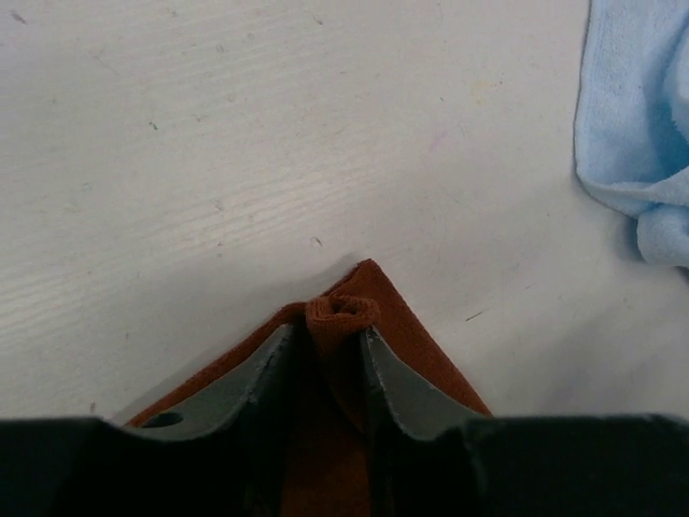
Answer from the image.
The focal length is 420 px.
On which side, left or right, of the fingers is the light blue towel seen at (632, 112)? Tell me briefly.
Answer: Right, that's it.
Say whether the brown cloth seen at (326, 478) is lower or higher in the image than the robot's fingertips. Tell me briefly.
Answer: In the image, the brown cloth seen at (326, 478) appears lower than the robot's fingertips.
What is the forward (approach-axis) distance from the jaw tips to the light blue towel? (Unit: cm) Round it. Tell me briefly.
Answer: Looks like 12 cm.
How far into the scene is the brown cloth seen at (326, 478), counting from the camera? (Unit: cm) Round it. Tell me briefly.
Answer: It's about 17 cm away.
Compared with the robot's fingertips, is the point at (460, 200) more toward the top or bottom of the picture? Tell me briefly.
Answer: The point at (460, 200) is nearer the top of the picture than the robot's fingertips.
